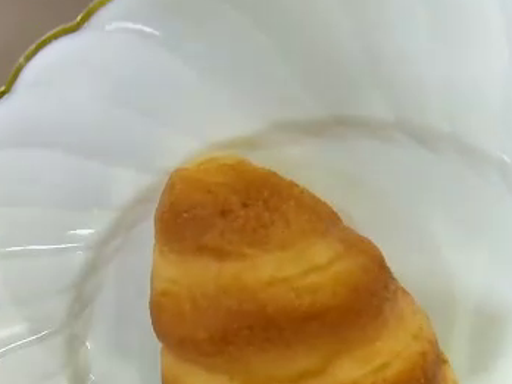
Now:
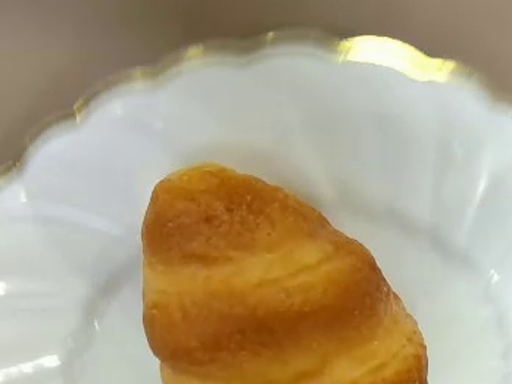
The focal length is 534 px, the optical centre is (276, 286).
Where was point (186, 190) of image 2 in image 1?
moved
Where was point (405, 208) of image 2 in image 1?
[470, 133]
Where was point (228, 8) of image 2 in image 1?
out of view
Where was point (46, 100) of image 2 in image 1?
[42, 10]
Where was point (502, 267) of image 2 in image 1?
out of view
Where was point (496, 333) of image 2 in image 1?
out of view
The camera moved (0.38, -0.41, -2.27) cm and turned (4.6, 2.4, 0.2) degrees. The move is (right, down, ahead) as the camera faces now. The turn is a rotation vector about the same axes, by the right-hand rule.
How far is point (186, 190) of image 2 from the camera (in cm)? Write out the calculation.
Match in image 1: it moved, so can't triangulate
Depth by eye ≈ 9.6 cm
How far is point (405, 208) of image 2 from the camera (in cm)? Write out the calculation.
Match in image 1: (470, 133)
Lens distortion: too large to triangulate
Depth by eye ≈ 13.1 cm
